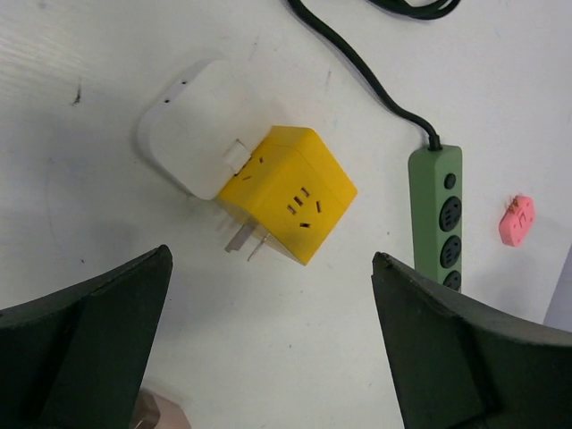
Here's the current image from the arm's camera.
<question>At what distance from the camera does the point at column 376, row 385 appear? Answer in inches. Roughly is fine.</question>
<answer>16</answer>
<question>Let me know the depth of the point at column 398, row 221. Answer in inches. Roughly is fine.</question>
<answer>14</answer>
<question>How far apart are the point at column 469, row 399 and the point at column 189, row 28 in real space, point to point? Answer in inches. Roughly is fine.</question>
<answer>8</answer>
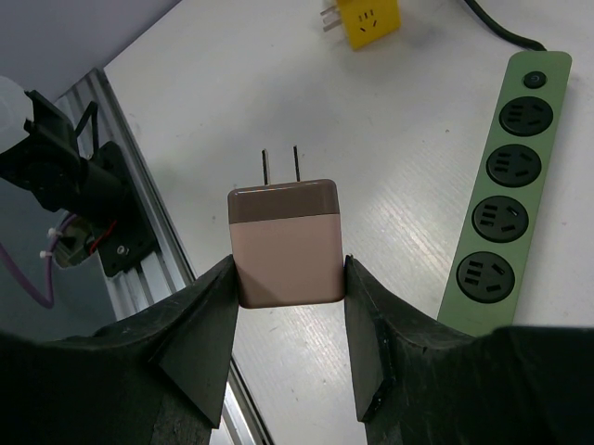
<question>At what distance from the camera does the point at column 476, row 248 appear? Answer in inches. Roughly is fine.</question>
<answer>10</answer>
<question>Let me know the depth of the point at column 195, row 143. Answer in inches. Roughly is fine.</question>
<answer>18</answer>
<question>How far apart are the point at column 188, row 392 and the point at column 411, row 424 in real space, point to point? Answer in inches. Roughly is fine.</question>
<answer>2</answer>
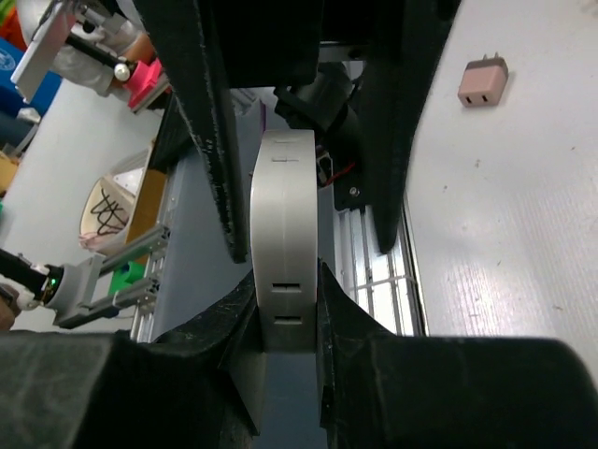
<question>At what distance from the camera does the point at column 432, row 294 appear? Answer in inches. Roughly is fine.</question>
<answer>14</answer>
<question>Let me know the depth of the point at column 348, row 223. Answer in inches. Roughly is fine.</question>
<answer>18</answer>
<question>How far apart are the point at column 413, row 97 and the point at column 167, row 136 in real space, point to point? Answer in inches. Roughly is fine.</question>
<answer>37</answer>
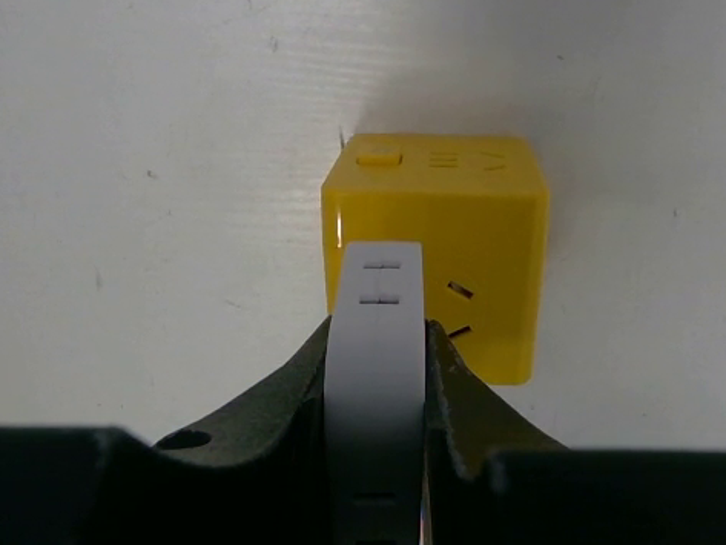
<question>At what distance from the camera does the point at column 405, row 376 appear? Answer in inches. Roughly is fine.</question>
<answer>4</answer>
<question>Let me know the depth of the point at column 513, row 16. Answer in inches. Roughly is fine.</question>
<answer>7</answer>
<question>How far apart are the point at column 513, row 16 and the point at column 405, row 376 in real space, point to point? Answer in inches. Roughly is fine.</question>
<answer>5</answer>
